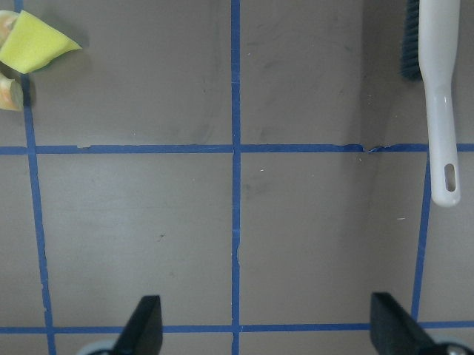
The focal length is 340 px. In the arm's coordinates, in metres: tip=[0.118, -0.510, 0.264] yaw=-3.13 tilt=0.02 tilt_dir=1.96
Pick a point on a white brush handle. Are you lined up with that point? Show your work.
White brush handle: at (438, 29)
Going straight down, the gripper lands at: (247, 199)
Error right in the picture ≈ 0.193 m
Error up in the picture ≈ 0.183 m
Picture right, in the arm's axes = (cos(yaw), sin(yaw)) = (cos(-3.13), sin(-3.13)) = (-1.000, -0.012)
Picture up, in the arm's axes = (-sin(yaw), cos(yaw)) = (0.012, -1.000)
Move = error right × picture right + error up × picture up = 0.193 × (-1.000, -0.012) + 0.183 × (0.012, -1.000) = (-0.191, -0.185) m
Target = tip + move = (0.118, -0.510) + (-0.191, -0.185) = (-0.073, -0.695) m
Distance to move = √((-0.191)² + (-0.185)²) = 0.266 m
Lined up (within 0.02 m)? 0.266 ≥ 0.02, so no
